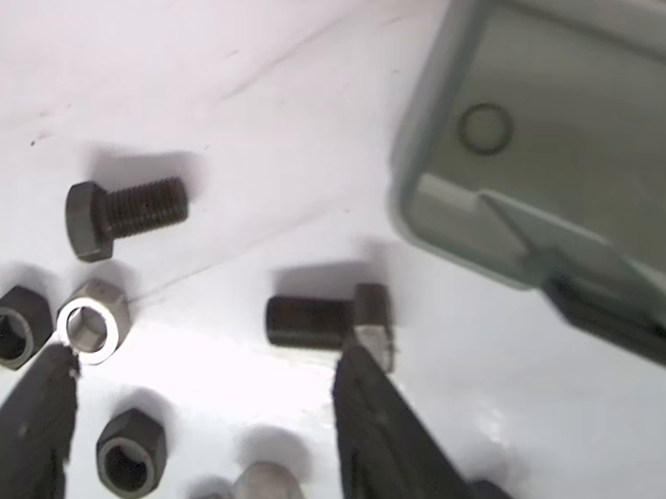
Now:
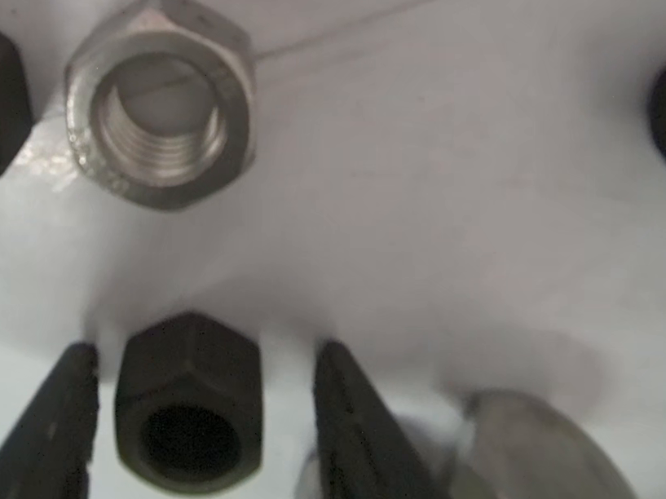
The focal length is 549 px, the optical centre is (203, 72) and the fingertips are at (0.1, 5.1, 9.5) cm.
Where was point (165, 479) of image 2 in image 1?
[110, 488]
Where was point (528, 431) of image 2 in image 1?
[262, 476]
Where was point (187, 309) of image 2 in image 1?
[122, 411]
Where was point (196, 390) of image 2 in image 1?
[121, 441]
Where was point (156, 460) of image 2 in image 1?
[114, 480]
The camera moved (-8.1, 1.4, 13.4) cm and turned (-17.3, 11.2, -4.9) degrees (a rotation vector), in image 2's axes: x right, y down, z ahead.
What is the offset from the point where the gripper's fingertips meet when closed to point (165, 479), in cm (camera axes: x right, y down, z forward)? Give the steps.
Same point in image 1: (110, 488)
Lens distortion: small, but non-square pixels can throw off triangulation
Depth ~ 8.9 cm
Right of the camera ~ -0.6 cm
Down from the camera ~ 6.2 cm
From the fingertips = (right, down, depth) - fingertips = (-0.6, 6.2, 8.9) - (0.1, 5.1, 9.5) = (-0.7, 1.1, -0.6) cm
Would closing now pinch that exact spot? yes
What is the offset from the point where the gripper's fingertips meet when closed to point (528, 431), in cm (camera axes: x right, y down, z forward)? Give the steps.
Same point in image 1: (262, 476)
Lens distortion: small
Without the rotation = (262, 476) rotated by (17.3, -11.2, 4.9) degrees = (130, 261)
Disparity in x = 130 - 528 = -398 px
Pixels from centre = 130 - 203 = -73 px
Depth = (focal length * move right - pixels from centre * move ahead) / disparity = (549 * (-8.1) - (-73) * 13.4) / (-398) = (-4446.9 - (-978.2)) / (-398) = -3468.7 / (-398) = 8.7 cm
Right of the camera ~ 5.2 cm
Down from the camera ~ 5.3 cm
From the fingertips = (right, down, depth) - fingertips = (5.2, 5.3, 8.7) - (0.1, 5.1, 9.5) = (5.1, 0.2, -0.8) cm
Would closing now pinch that exact spot? no
